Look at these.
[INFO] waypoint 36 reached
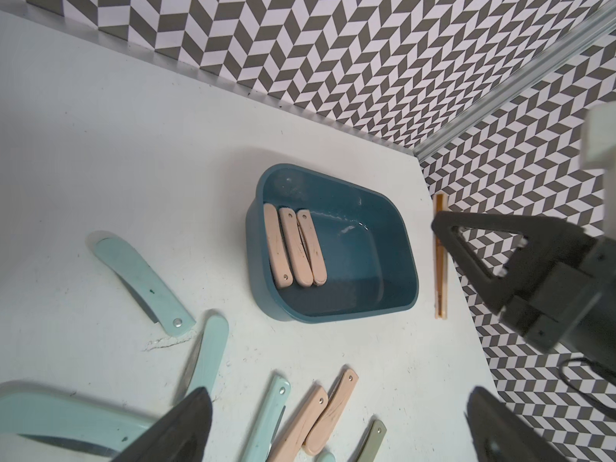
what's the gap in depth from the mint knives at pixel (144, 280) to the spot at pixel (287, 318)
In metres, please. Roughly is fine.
approx. 0.05 meters
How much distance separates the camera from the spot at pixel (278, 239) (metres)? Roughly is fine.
approx. 0.33 meters
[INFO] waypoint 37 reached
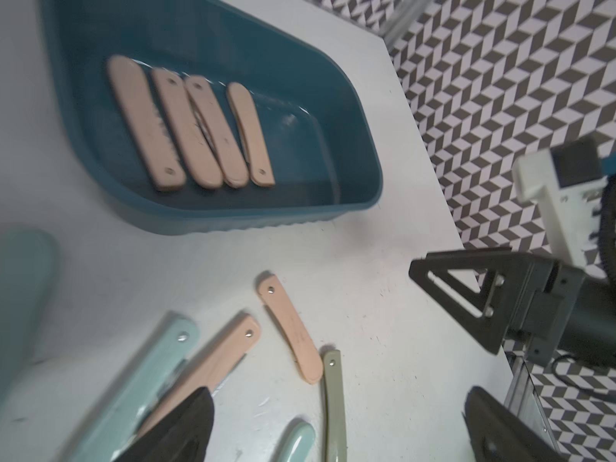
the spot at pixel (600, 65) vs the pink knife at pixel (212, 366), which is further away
the spot at pixel (600, 65)
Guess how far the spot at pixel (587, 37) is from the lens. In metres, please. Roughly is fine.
approx. 0.39 meters
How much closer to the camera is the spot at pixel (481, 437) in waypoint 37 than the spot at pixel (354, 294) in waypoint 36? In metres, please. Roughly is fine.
0.31 meters
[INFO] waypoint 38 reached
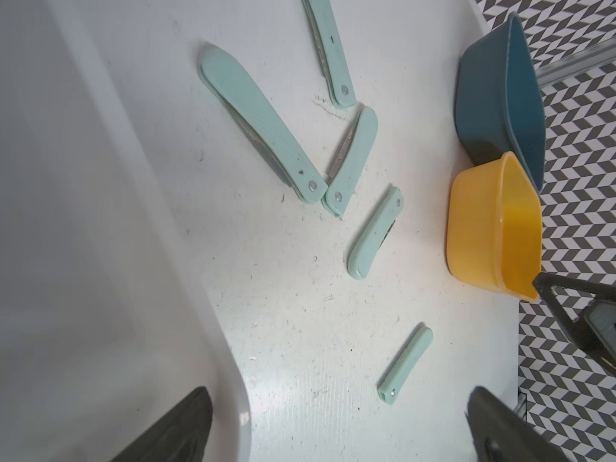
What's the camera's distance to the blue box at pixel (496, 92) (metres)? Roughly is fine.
approx. 0.32 meters
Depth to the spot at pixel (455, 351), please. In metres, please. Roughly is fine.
approx. 0.34 meters
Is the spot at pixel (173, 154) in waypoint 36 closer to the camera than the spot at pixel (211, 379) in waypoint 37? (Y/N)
N
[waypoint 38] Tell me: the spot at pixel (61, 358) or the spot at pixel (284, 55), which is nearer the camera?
the spot at pixel (61, 358)
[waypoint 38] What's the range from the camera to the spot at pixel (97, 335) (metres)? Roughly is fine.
approx. 0.12 meters
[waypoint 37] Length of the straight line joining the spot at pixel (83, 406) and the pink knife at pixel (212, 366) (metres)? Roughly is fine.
approx. 0.07 meters
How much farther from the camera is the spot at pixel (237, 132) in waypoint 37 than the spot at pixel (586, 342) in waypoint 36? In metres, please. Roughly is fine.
0.14 meters
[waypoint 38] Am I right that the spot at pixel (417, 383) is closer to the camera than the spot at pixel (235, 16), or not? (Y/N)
N
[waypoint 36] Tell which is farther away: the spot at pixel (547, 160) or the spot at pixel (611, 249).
the spot at pixel (547, 160)
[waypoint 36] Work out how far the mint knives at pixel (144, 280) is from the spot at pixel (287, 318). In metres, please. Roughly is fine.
approx. 0.13 meters
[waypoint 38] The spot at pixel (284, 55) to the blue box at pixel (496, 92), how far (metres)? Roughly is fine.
approx. 0.29 meters
